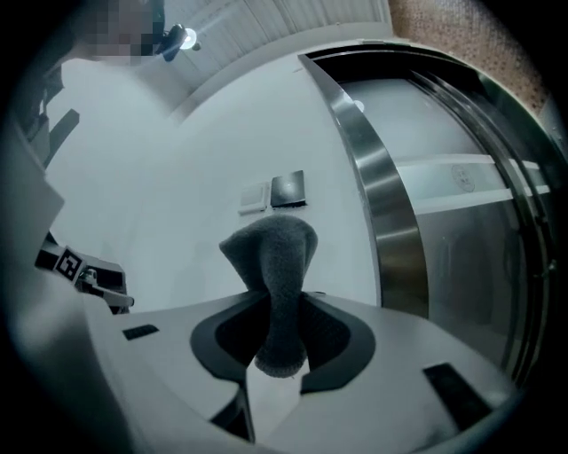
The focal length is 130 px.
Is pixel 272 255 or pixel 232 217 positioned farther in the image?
pixel 232 217

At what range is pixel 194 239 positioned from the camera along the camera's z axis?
0.43 metres

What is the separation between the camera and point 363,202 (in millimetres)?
238

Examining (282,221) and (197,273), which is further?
(197,273)

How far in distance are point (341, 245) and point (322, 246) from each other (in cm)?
3.6

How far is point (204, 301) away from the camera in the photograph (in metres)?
0.32

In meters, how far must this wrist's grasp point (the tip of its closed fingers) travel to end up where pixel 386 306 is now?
0.17

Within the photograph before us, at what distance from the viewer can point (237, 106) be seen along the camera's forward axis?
0.77 meters

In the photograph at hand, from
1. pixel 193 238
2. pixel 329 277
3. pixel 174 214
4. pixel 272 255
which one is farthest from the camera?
pixel 174 214

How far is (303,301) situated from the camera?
0.293ft

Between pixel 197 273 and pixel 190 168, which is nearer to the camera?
pixel 197 273

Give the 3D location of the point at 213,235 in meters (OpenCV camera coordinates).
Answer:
(-0.222, 0.041, 0.390)

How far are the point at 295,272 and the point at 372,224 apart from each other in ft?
0.55

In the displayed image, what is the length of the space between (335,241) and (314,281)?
0.283ft

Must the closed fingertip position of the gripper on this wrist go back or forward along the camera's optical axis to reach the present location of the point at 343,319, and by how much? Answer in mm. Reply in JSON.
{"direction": "back", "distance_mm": 51}

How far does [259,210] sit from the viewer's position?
1.124ft

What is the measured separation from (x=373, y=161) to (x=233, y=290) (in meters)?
0.42

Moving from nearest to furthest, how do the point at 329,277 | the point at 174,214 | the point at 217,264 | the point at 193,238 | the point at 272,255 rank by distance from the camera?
the point at 272,255, the point at 329,277, the point at 217,264, the point at 193,238, the point at 174,214

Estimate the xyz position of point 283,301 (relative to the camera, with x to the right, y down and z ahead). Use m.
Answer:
(-0.001, 0.060, 0.093)

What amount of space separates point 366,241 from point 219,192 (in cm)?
46.7

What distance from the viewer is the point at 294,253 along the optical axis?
9.9 centimetres

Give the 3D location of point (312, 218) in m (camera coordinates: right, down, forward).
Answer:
(0.061, -0.008, 0.281)

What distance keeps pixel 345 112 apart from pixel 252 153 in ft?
1.09

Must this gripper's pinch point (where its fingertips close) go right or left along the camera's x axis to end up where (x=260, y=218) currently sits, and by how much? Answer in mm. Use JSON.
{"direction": "left", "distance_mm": 53}

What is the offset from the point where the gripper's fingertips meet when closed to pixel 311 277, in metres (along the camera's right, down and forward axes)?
(0.058, 0.053, 0.135)

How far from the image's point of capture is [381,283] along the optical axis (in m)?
0.16

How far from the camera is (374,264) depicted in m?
0.20
